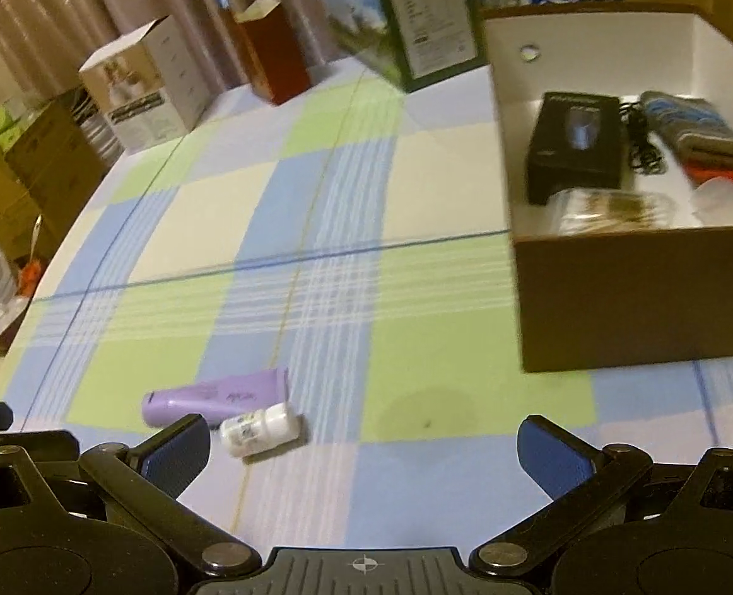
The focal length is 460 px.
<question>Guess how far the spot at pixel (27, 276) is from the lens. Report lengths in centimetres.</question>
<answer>102.5cm.</answer>
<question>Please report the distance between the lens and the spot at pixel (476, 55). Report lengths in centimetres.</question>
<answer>55.2cm.</answer>
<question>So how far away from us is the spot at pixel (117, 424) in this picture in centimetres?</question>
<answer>35.3cm.</answer>
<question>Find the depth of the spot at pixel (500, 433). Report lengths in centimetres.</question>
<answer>26.6cm.</answer>
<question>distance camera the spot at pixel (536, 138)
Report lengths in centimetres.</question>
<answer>35.9cm.</answer>
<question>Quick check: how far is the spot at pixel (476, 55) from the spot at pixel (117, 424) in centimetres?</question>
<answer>59.1cm.</answer>
